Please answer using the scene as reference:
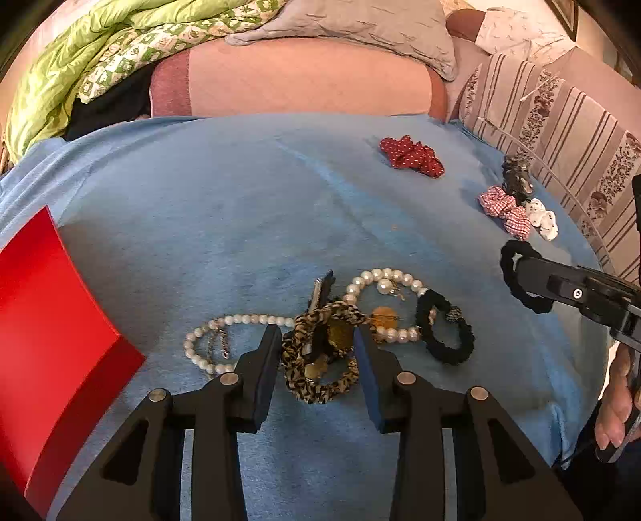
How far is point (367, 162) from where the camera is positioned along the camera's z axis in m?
0.315

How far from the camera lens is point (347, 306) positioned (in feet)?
0.465

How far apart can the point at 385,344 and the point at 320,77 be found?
0.555 meters

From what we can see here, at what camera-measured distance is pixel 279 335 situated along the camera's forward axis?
0.116 meters

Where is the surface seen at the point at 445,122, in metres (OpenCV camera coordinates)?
(0.395, -0.454, 0.594)

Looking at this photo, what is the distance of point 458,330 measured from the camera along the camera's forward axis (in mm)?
167

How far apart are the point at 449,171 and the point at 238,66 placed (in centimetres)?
46.5

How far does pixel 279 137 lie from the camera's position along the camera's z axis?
0.333 m

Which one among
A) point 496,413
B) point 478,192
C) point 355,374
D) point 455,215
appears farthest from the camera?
point 478,192

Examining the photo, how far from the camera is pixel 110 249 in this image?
0.544 ft

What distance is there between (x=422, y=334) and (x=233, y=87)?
0.544 metres

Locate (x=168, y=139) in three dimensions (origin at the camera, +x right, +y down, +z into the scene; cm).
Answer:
(-25.1, -21.3, 31.1)

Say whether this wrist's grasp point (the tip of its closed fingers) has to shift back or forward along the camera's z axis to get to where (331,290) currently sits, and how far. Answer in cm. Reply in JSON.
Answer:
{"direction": "forward", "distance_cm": 4.6}

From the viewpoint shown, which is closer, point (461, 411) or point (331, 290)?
point (461, 411)

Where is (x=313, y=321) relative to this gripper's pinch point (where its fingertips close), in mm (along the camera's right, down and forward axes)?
(-3, -5, 2)

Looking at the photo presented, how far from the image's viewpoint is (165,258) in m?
0.172

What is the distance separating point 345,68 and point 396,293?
0.548 meters

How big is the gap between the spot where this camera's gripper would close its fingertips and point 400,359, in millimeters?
62

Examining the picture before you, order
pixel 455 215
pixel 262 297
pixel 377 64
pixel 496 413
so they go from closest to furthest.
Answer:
1. pixel 496 413
2. pixel 262 297
3. pixel 455 215
4. pixel 377 64

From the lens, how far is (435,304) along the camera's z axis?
0.566 ft

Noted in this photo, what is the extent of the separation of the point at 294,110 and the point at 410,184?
34.5 cm

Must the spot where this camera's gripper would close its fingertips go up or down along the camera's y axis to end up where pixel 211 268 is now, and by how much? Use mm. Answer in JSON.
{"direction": "up", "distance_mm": 34}

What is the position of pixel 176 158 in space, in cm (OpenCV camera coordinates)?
(-19.2, -14.7, 26.9)

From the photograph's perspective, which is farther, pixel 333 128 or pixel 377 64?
pixel 377 64

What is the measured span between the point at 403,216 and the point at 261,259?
153mm

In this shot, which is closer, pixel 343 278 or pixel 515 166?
pixel 343 278

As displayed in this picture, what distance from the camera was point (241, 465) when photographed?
94mm
